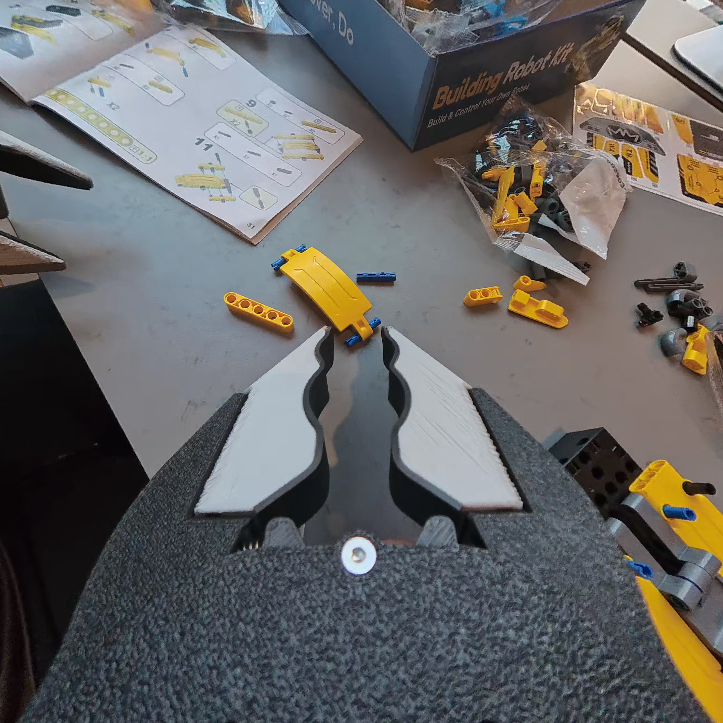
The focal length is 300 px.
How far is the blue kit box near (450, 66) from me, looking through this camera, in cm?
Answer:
The camera is 18.5 cm from the blue kit box near (450, 66).
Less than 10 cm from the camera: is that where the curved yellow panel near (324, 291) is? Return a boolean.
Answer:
false
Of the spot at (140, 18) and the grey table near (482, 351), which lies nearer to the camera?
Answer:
The grey table near (482, 351), I think.
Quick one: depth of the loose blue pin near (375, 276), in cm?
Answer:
18.3 cm.
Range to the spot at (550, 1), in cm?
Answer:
Depth: 20.1 cm.
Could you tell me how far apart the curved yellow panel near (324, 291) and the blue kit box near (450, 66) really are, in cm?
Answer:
The distance is about 16.2 cm.
